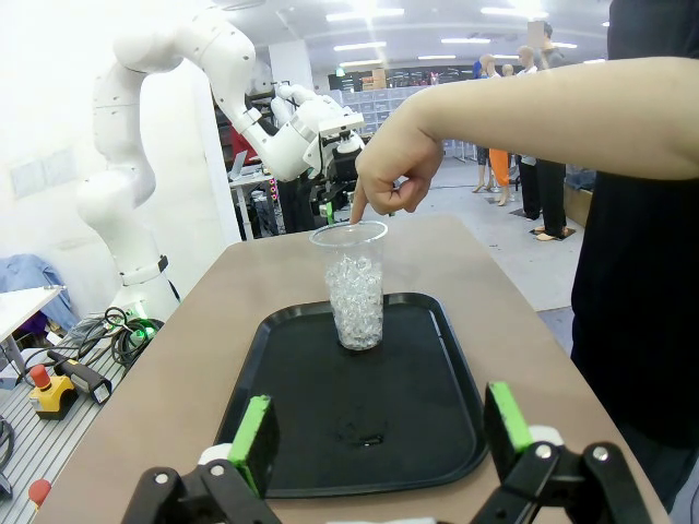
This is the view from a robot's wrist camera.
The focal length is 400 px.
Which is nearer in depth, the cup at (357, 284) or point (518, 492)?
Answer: Point (518, 492).
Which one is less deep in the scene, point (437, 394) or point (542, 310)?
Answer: Point (437, 394).
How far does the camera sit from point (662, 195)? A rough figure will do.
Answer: 12 inches.
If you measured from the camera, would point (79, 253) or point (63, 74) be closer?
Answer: Point (63, 74).
